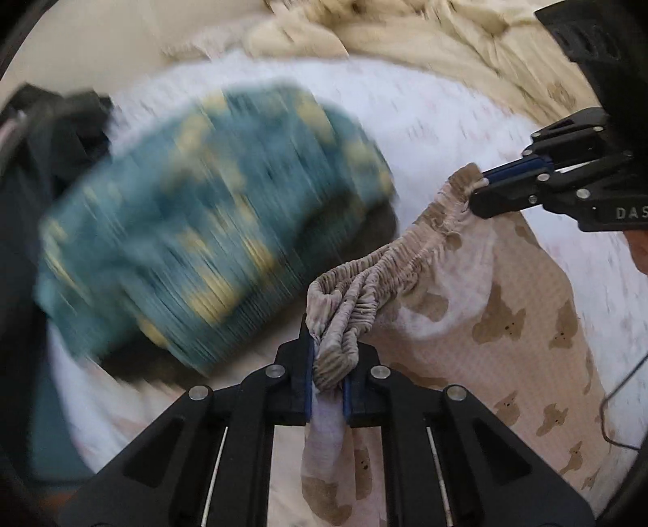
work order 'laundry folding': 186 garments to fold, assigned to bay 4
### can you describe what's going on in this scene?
two black grippers are holding a beige garment with brown animal prints by its gathered edge, over a pale patterned sheet. a blurry bundle of teal and yellow fabric sits to the left, with something dark beside it. rumpled cream fabric lies toward the back.

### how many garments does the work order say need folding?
the work order lists 186 garments to fold.

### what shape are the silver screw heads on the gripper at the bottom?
round

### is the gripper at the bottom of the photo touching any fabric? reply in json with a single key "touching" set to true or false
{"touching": true}

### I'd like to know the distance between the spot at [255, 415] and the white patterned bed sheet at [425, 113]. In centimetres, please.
Between the spot at [255, 415] and the white patterned bed sheet at [425, 113], the distance is 43.4 centimetres.

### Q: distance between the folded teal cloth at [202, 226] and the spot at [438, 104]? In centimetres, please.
Measured point to point, the folded teal cloth at [202, 226] and the spot at [438, 104] are 43.6 centimetres apart.

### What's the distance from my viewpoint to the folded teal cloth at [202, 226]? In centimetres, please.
The folded teal cloth at [202, 226] sits 13.0 centimetres from the camera.

